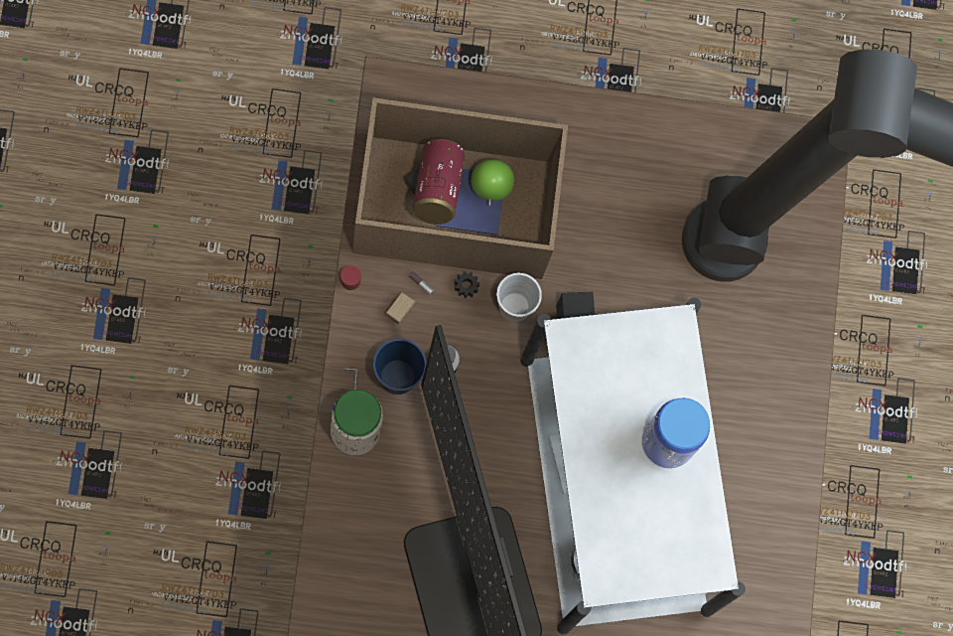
* **line length the gear at (467, 290) to the cylinder at (350, 277):** 0.2 metres.
* **line length the jar at (356, 421) to the surface at (803, 255):** 0.8 metres.
* **line length the surface at (564, 493) to the surface at (858, 208):** 1.3 metres.
* **line length the surface at (381, 173) to the surface at (603, 316):** 0.5 metres.
* **line length the surface at (317, 588) to the surface at (405, 305):** 0.5 metres.
